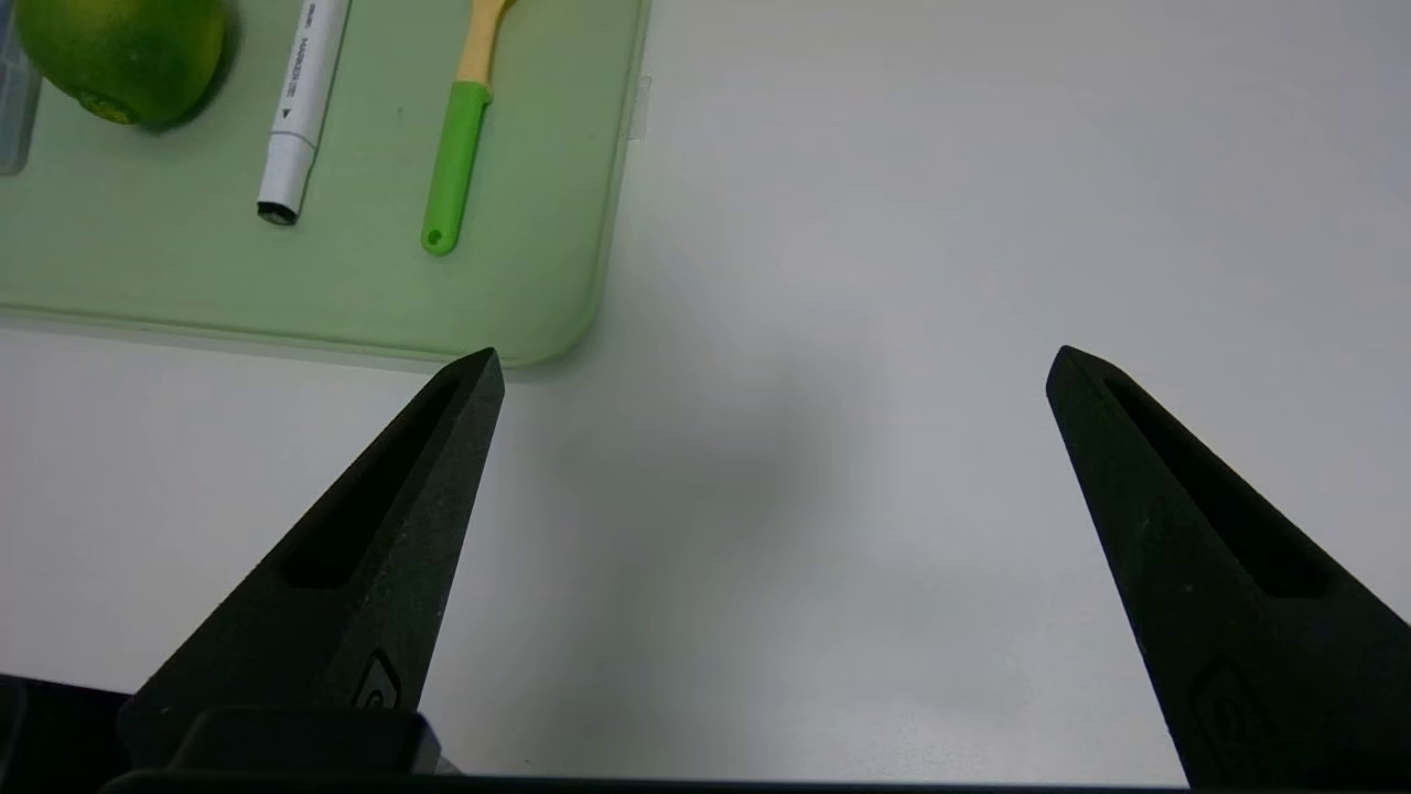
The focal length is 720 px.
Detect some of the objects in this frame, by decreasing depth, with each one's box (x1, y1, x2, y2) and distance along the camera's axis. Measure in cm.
1. green plastic tray: [0, 0, 648, 367]; 31.3 cm
2. white marker: [257, 0, 348, 225]; 30.1 cm
3. green handled wooden utensil: [421, 0, 513, 256]; 29.6 cm
4. green round fruit: [14, 0, 226, 126]; 28.4 cm

